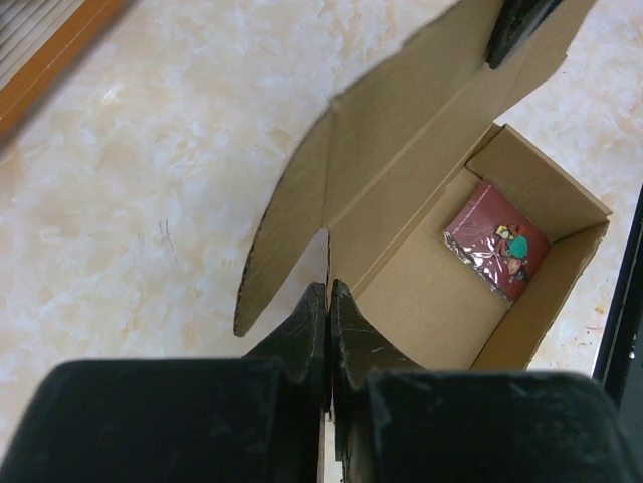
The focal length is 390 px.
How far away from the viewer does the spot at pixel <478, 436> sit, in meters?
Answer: 0.030 m.
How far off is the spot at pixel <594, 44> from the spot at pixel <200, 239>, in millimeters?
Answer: 382 mm.
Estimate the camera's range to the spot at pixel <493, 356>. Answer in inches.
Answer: 9.6 in.
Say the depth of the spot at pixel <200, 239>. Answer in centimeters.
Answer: 28.3 cm.
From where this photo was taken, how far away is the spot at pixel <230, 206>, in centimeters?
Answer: 29.1 cm.
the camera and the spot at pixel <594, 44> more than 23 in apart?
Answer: No.
